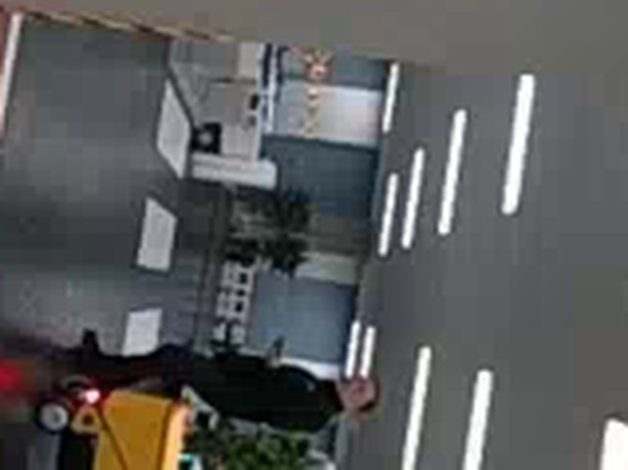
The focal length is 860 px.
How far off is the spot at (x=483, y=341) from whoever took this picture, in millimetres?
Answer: 6972 mm
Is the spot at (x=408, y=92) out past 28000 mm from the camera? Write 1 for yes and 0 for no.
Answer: 0
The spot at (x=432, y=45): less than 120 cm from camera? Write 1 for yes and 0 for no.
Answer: 0
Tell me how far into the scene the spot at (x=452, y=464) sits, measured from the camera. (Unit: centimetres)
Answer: 726.2 cm
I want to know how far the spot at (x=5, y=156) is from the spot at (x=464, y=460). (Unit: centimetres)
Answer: 484.1 cm
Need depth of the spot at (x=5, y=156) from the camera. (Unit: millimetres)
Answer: 3151 mm
